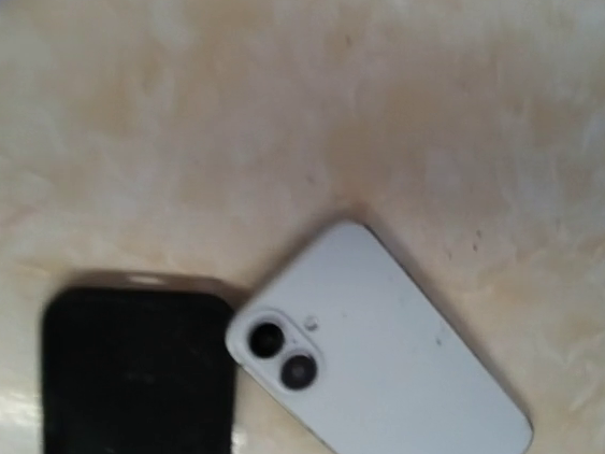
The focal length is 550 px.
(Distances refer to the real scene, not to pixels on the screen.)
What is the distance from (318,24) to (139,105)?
0.259 feet

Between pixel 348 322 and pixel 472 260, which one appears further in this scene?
pixel 472 260

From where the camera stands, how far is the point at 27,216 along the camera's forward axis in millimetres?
199

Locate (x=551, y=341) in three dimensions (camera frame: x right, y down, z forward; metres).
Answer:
(0.118, 0.055, 0.244)

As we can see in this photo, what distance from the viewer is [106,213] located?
204mm

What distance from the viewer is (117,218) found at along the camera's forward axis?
205 millimetres

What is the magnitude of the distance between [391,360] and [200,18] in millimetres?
155

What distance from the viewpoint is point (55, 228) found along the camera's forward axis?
0.201 meters

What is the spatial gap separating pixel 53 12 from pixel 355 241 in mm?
149

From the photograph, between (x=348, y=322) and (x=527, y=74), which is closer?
(x=348, y=322)

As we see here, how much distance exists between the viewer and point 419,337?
21.7 centimetres

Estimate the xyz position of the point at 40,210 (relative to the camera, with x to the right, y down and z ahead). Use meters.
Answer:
(-0.101, -0.006, 0.200)

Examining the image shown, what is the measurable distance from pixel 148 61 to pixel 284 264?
96 mm

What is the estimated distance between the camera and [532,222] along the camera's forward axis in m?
0.237

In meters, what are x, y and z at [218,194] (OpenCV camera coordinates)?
(-0.033, -0.013, 0.212)

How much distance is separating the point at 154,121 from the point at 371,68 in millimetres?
90

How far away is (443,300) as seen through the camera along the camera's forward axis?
0.232 meters

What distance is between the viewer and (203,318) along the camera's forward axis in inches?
8.14

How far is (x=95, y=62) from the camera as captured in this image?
0.200 metres

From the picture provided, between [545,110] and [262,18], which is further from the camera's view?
[545,110]

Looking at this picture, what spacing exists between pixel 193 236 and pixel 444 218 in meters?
0.104
